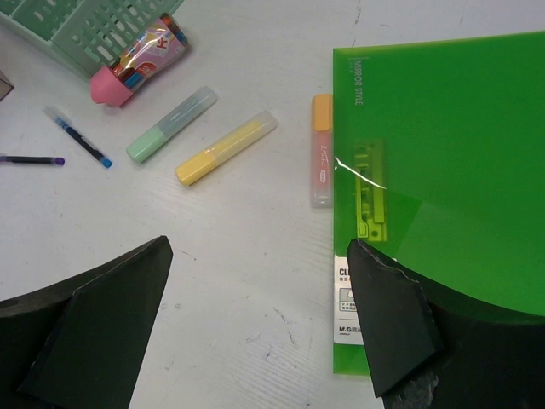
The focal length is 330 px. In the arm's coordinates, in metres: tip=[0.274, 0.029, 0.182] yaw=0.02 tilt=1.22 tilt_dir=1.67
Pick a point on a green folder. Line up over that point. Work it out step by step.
Green folder: pixel (452, 170)
Where the gripper would land: (306, 285)
Error right in the image ≈ 0.135 m
Error up in the image ≈ 0.096 m
Image right, in the arm's axes = (cos(yaw), sin(yaw)) = (cos(0.02), sin(0.02)) = (1.000, 0.020)
Image up, in the arm's axes = (-sin(yaw), cos(yaw)) = (-0.020, 1.000)
Move = error right · image right + error up · image up = 0.135 · (1.000, 0.020) + 0.096 · (-0.020, 1.000) = (0.133, 0.099) m
Target = tip + move = (0.274, 0.029) + (0.133, 0.099) = (0.407, 0.128) m
Length of the move = √(0.133² + 0.099²) = 0.166 m
Lined up before the move (within 0.02 m)? 0.166 ≥ 0.02, so no
